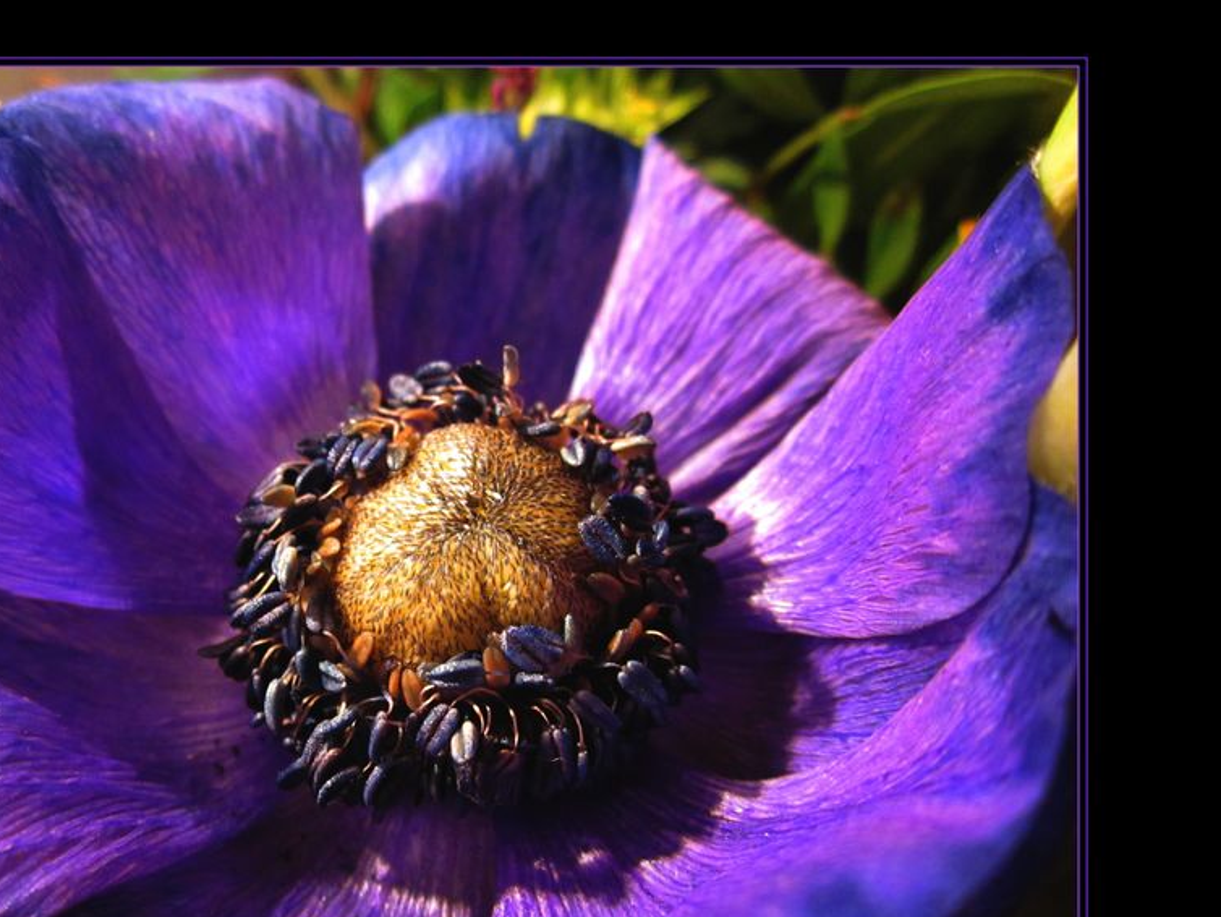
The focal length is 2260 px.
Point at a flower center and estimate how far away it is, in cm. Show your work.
Pixel: (465, 597)
Edges: (208, 655), (718, 524)
Size in pixels = √((718 − 208)² + (655 − 524)²) = 527 px
Physical size ≈ 2.8 cm
Distance from the camera = focal length × physical size / size in pixels = 2260 × 2.8 / 527 = 12.0 cm
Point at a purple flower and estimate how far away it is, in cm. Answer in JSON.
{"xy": [96, 569], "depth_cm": 12.6}
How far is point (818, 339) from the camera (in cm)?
12.9
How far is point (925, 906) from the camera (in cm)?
9.3
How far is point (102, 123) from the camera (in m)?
0.128
